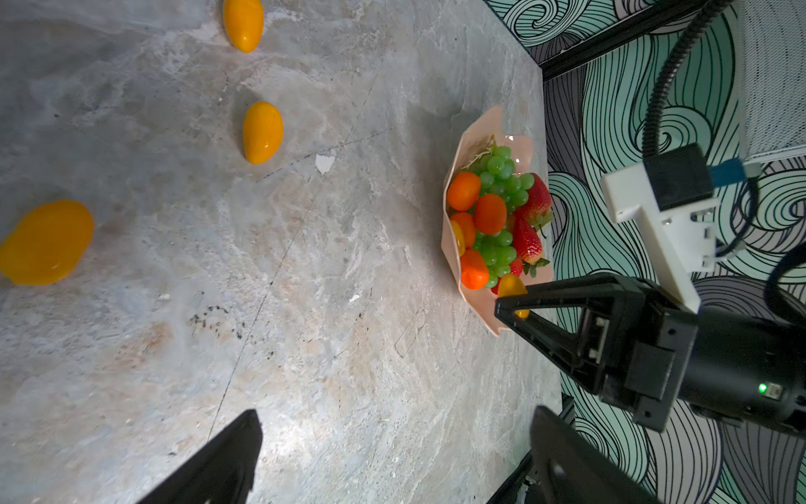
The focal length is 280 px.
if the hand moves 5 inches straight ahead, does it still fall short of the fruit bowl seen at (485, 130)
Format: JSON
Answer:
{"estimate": true}
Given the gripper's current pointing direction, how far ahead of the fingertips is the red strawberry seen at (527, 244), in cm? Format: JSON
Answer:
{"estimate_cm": 25.4}
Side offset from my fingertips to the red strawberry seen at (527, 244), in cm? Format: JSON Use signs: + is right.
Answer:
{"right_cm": 16.1}
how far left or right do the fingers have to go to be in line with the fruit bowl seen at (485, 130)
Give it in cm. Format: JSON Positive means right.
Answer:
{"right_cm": 10.3}
